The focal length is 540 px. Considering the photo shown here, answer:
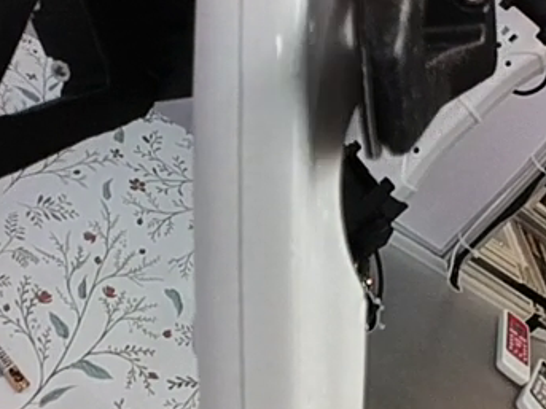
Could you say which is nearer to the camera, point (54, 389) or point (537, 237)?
point (54, 389)

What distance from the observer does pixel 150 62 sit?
0.478ft

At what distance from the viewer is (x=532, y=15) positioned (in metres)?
0.395

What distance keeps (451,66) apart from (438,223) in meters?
0.709

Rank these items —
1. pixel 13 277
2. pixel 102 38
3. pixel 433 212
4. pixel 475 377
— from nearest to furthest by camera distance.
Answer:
pixel 102 38, pixel 13 277, pixel 475 377, pixel 433 212

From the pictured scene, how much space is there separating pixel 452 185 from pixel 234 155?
717 mm

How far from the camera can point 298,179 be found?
0.060 m

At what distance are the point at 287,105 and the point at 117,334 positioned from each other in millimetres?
372

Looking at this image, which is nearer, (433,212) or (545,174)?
(545,174)

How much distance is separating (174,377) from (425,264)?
0.449 meters

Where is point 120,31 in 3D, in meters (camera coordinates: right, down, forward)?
(-0.041, -0.046, 0.135)

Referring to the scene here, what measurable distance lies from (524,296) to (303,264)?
0.918 meters

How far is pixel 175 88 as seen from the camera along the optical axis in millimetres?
149

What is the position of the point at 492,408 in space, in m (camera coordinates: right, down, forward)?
(0.256, 0.241, 0.573)

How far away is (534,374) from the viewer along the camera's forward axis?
2.129ft

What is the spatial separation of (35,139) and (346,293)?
69 mm

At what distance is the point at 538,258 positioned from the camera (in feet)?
3.423

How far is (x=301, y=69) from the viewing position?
0.196 ft

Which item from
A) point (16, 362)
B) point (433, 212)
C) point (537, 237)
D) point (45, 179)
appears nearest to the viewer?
point (16, 362)

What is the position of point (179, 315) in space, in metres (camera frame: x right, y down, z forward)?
(-0.078, 0.093, 0.441)

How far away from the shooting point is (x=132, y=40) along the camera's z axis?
140 mm

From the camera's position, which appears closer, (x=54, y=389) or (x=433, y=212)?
(x=54, y=389)

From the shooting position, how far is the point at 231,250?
6.1 centimetres
